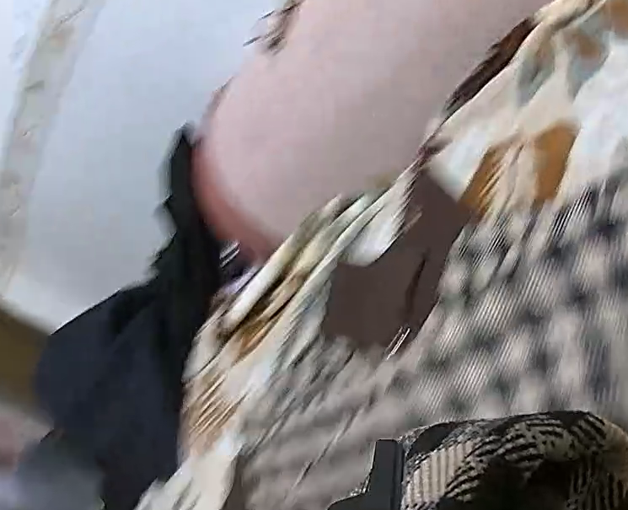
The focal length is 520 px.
**Judging from the image, how far is pixel (x=336, y=83) from pixel (x=202, y=395)?
Options: 76 cm | 44 cm | 26 cm | 132 cm**
44 cm

**As seen in the photo, which lies farther from the camera: pixel (x=7, y=313) or pixel (x=100, y=317)?
Options: pixel (x=100, y=317) | pixel (x=7, y=313)**
pixel (x=7, y=313)

**What's the depth of pixel (x=48, y=291) in this frame?
Options: 70 cm | 133 cm | 254 cm**
133 cm

**Give the depth of pixel (x=495, y=250) relative to the camera.
Options: 30 cm | 49 cm**
30 cm

**Which is farther from the spot the photo was taken from, pixel (x=158, y=447) or pixel (x=336, y=83)?
Options: pixel (x=336, y=83) | pixel (x=158, y=447)**
pixel (x=158, y=447)

**How far is pixel (x=202, y=395) from me, looking through this camera?
Options: 19 cm | 69 cm | 36 cm**
69 cm

